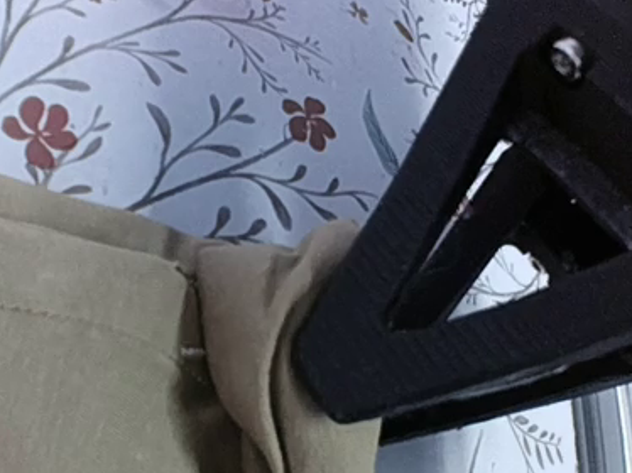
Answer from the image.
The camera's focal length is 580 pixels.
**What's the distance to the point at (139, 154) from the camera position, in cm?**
11.4

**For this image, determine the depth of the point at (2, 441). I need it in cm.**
6.9

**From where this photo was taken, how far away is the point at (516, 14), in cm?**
8.1

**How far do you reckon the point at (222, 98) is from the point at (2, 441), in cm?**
9.4

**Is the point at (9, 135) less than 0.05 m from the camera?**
No

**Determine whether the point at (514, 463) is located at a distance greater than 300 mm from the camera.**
No

